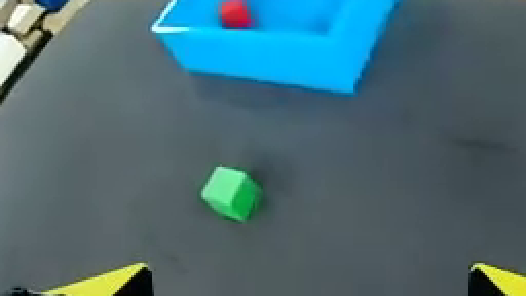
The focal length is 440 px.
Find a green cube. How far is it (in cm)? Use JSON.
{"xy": [233, 194], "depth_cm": 32.4}
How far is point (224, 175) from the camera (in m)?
0.34
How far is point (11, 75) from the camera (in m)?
2.38
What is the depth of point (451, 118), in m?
0.34
